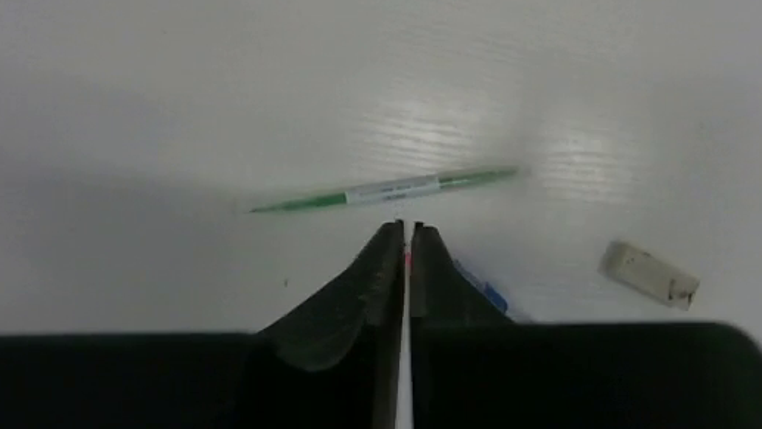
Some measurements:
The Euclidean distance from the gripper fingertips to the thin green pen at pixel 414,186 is 15.0 centimeters.
